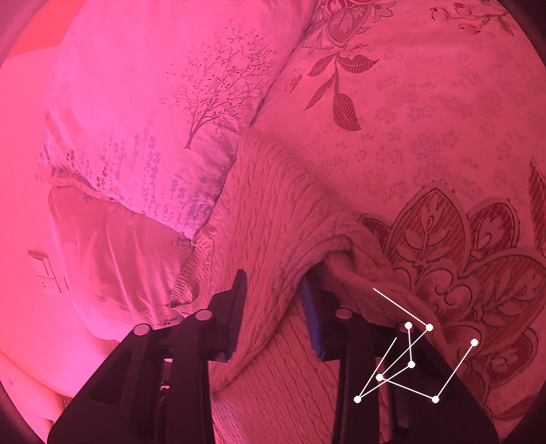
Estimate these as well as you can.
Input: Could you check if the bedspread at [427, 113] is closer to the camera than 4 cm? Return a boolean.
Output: false
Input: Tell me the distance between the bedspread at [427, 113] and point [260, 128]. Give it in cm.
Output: 16.9 cm
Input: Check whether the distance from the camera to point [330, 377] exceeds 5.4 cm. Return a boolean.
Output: true
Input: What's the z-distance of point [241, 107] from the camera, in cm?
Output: 18.5 cm
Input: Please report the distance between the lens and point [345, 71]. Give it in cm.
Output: 11.3 cm
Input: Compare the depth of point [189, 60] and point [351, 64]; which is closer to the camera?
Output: point [351, 64]
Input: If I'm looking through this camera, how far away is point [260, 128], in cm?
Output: 20.7 cm
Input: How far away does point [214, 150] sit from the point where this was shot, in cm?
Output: 20.9 cm
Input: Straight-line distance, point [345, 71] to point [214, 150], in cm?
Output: 15.1 cm
